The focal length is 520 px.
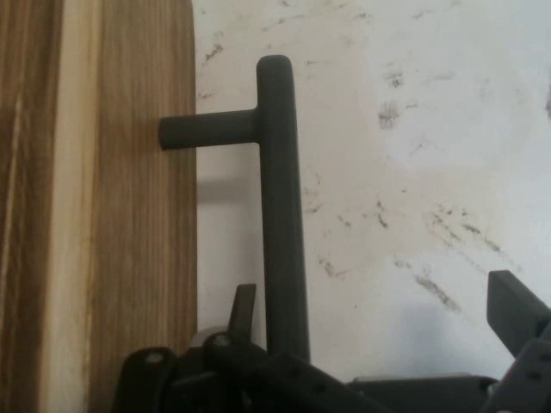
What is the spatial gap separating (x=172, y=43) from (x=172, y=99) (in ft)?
0.094

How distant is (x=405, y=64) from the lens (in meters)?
0.275

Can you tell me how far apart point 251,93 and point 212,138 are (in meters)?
0.083

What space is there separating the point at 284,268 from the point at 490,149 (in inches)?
5.20

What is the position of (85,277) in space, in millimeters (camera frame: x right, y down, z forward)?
(-52, 20, 144)

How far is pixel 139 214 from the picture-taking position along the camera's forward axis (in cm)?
18.4

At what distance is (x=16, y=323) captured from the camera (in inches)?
5.19

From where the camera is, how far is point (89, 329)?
14.3cm

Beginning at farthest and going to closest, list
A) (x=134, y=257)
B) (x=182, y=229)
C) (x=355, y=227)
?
1. (x=355, y=227)
2. (x=182, y=229)
3. (x=134, y=257)

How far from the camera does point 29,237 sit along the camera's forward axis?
138 millimetres

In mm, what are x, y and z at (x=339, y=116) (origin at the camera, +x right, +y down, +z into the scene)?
(33, -47, 274)

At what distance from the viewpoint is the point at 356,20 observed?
286 mm

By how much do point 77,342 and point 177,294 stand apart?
0.264 feet

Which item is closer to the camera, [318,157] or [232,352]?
[232,352]

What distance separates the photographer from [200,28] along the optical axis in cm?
29.9

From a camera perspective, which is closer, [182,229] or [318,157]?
[182,229]

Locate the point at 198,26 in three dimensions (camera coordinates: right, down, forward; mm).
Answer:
(-44, -103, 300)

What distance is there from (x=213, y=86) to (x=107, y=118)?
0.133 m

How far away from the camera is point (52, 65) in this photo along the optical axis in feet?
0.496

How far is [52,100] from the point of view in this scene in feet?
0.488

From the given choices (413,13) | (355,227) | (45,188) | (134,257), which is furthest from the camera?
(413,13)

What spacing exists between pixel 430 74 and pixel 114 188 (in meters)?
0.181

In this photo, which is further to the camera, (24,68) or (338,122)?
(338,122)
